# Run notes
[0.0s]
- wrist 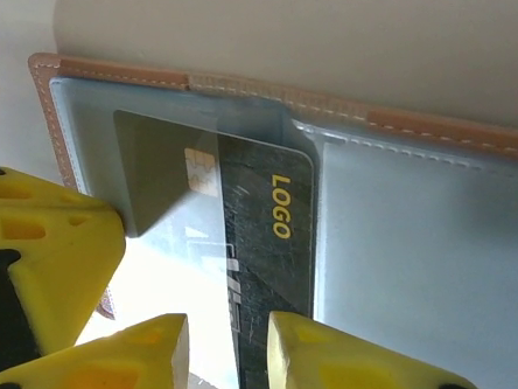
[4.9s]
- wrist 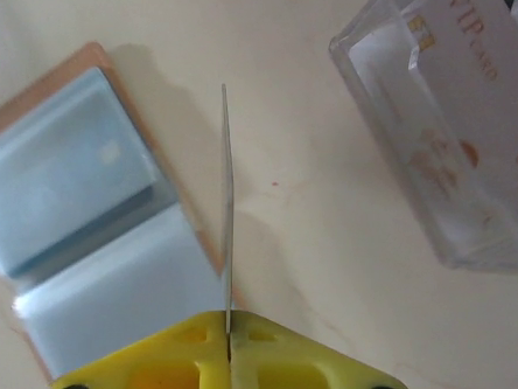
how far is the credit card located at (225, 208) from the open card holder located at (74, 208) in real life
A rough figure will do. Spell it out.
seven centimetres

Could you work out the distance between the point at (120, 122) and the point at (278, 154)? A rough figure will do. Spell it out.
seven centimetres

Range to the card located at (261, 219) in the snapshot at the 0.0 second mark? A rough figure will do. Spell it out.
eleven centimetres

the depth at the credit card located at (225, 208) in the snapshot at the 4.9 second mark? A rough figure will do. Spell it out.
twenty centimetres

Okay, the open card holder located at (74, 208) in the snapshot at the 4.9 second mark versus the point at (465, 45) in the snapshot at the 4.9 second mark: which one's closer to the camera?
the point at (465, 45) in the snapshot at the 4.9 second mark

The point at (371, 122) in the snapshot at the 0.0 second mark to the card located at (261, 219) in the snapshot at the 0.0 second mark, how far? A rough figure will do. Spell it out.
four centimetres

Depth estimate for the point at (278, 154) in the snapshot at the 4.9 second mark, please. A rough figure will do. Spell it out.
twenty centimetres

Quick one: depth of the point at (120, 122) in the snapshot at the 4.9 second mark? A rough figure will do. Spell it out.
twenty centimetres

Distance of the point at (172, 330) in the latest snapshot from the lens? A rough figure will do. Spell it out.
eight centimetres

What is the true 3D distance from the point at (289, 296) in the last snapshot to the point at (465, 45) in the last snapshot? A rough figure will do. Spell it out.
twelve centimetres

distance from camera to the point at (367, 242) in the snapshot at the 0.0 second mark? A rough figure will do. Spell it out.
ten centimetres

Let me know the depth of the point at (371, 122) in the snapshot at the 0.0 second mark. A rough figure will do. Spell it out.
nine centimetres

